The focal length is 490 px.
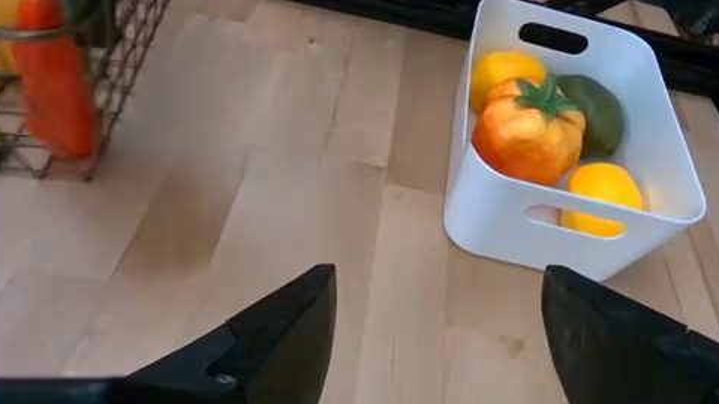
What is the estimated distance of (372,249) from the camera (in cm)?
30.7

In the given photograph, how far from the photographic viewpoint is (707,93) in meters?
0.478

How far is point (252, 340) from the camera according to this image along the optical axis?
0.236ft

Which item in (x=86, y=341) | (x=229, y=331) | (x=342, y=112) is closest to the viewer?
(x=229, y=331)

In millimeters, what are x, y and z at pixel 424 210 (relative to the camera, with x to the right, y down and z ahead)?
(45, 6, 332)

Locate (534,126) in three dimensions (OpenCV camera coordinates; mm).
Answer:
(113, -49, 307)

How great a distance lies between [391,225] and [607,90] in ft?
0.672

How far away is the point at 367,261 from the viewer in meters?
0.301

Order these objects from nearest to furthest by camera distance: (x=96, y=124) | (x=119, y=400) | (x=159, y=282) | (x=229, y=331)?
(x=119, y=400)
(x=229, y=331)
(x=159, y=282)
(x=96, y=124)

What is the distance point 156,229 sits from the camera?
0.968 ft

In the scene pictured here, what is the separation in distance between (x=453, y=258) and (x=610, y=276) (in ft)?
0.357

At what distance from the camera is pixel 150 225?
0.974ft

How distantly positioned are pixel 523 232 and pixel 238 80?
9.64 inches

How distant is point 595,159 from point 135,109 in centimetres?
34.4

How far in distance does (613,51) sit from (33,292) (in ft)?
1.409

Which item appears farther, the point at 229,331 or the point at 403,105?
the point at 403,105

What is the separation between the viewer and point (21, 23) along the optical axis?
258 mm

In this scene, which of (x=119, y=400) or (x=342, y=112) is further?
(x=342, y=112)

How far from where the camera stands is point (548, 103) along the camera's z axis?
1.037 feet

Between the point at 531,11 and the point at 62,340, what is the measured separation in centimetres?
38.5

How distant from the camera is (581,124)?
1.058 ft

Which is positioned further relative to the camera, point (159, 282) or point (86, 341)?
point (159, 282)

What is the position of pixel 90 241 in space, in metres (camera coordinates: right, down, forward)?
(-0.152, 0.023, 0.285)
